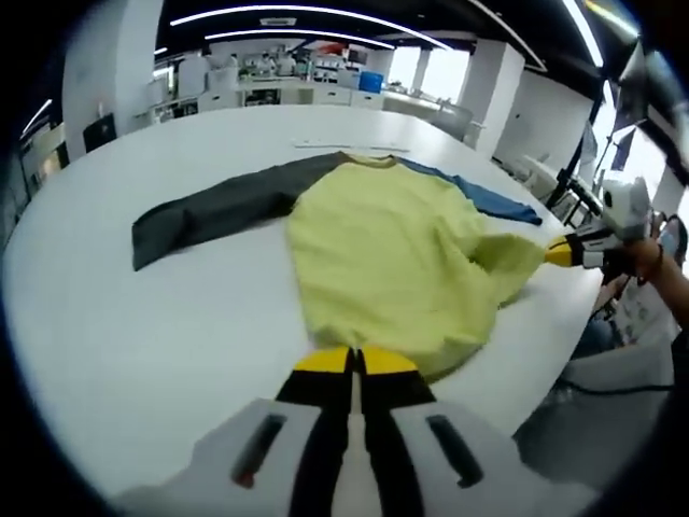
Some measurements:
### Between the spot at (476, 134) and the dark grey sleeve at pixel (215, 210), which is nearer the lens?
The dark grey sleeve at pixel (215, 210)

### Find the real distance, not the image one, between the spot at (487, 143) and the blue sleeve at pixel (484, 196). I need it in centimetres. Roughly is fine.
427 centimetres

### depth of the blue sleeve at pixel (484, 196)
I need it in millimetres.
433 millimetres

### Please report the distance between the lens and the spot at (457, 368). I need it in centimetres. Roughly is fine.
17 centimetres

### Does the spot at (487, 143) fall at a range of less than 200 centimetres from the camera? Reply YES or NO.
NO

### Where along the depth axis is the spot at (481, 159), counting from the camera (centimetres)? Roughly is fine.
71 centimetres

